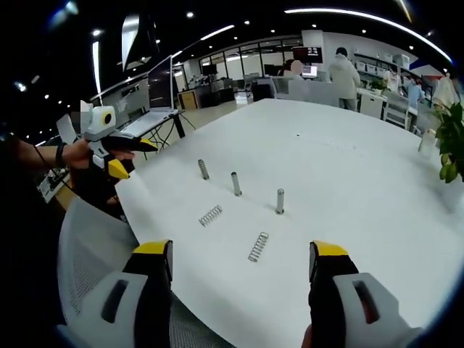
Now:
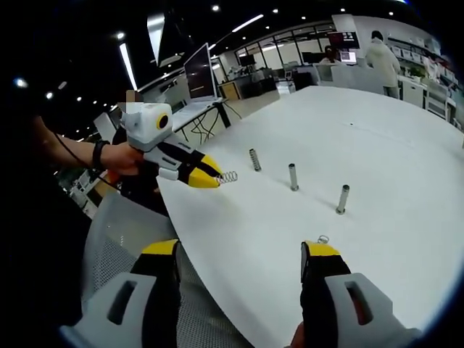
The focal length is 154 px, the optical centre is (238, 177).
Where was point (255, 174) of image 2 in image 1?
[203, 182]
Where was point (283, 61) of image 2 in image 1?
[244, 72]
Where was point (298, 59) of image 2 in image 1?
[259, 71]
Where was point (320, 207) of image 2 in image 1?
[261, 209]
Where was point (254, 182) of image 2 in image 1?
[201, 189]
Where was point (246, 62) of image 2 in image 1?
[208, 72]
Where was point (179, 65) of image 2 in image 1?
[143, 70]
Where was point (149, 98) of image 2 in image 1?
[111, 102]
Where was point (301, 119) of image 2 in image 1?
[250, 131]
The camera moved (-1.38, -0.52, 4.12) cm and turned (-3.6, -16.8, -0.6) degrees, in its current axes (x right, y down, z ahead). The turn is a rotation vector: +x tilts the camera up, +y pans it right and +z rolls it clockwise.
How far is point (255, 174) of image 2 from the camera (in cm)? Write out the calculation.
In image 1: (203, 182)
Lens distortion: small
With the camera's turn undone = (203, 182) rotated by (3.6, 16.8, 0.6) degrees = (249, 172)
Shift in x = 249 - 255 = -6 px, too small to triangulate
Estimated depth ≈ 37.0 cm
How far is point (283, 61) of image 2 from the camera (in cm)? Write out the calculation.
In image 1: (244, 72)
Lens distortion: too large to triangulate
Estimated depth ≈ 435.5 cm
